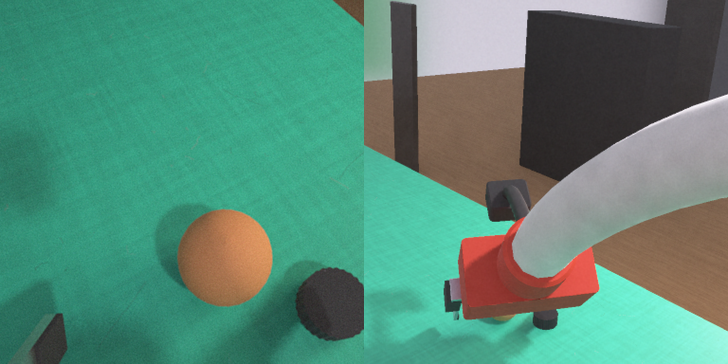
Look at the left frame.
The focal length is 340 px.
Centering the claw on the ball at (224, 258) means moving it 0.3 cm to the right and 2.0 cm up.
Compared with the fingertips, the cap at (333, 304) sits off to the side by 4.9 cm to the right.
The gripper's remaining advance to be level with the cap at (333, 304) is 2.5 cm.
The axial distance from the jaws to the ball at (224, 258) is 1.4 cm.
